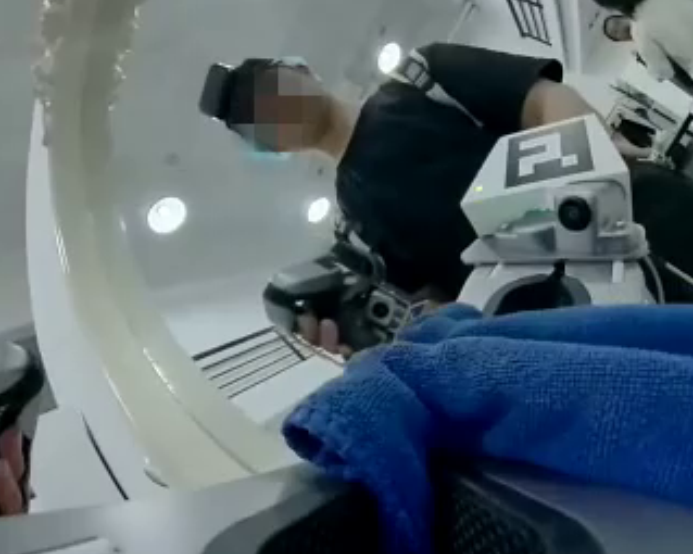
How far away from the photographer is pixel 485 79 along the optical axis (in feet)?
1.300

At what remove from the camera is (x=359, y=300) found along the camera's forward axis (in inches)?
13.22

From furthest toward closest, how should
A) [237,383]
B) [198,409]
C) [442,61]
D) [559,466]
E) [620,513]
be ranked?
[237,383] → [442,61] → [198,409] → [559,466] → [620,513]

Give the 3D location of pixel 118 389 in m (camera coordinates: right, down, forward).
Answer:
(-0.191, 0.091, 0.247)

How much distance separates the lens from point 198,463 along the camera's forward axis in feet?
0.693

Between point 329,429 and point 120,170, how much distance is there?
14.396 feet

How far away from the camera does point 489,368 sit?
0.286ft

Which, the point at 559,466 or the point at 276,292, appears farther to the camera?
the point at 276,292

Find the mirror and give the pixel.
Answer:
[372,1]

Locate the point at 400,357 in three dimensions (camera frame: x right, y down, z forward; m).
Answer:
(0.016, 0.024, 0.095)

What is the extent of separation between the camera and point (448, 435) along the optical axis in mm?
88

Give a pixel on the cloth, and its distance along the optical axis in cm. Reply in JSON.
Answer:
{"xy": [633, 413], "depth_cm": 5.9}

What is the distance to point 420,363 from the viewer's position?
0.306 ft

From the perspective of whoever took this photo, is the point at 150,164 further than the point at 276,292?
Yes

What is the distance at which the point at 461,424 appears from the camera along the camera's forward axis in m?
0.086

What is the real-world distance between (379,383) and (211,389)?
0.689 ft

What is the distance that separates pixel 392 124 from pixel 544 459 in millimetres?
514

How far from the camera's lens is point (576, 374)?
0.072 m

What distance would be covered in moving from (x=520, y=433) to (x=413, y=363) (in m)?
0.037
